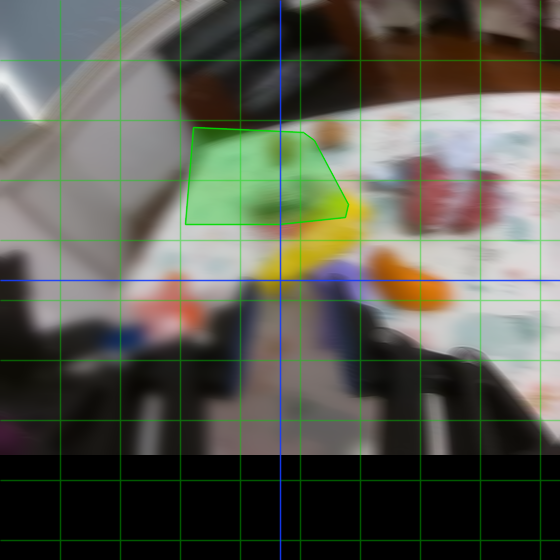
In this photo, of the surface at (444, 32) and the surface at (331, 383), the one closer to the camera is the surface at (331, 383).
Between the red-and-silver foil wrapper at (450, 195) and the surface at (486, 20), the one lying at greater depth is the surface at (486, 20).
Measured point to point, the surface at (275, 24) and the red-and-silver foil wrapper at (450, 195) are 61.8 in apart.
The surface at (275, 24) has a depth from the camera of 49.9 in.
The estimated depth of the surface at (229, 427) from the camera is 6.6 in.
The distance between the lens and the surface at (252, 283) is 4.6 in.
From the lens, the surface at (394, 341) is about 2.9 in away.
